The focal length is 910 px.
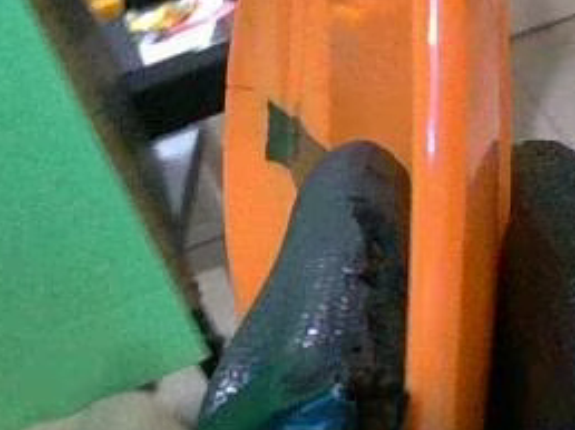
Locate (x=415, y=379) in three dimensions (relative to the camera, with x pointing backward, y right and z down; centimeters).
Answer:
(-6.2, 0.9, 1.1)

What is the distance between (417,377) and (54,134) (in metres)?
0.334

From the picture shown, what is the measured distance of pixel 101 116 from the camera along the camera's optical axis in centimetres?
42.1

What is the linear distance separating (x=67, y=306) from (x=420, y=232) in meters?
0.366

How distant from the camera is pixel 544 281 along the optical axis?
6.8 cm

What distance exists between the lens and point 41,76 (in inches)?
14.46

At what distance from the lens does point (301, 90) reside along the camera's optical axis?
7.38 inches

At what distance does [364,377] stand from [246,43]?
156 millimetres

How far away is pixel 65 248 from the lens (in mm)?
399

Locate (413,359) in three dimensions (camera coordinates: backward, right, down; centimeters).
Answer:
(-6.2, 0.9, 1.0)

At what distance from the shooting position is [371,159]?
0.084m

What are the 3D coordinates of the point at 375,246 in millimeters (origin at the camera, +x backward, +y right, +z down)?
(-72, 7, 2)

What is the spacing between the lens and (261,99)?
0.210m

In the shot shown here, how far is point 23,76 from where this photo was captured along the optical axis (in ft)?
1.203

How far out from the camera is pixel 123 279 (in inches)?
16.05
